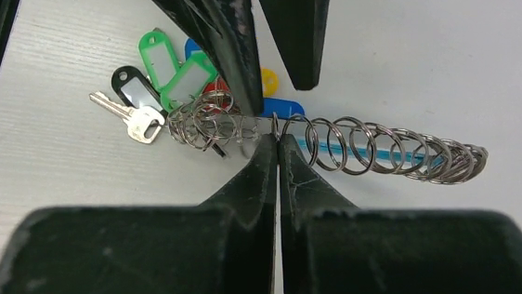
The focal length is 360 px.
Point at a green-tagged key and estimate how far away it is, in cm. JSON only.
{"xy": [155, 46], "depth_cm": 25.8}
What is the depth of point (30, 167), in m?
0.229
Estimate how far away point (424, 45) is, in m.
0.323
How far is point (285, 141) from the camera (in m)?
0.131
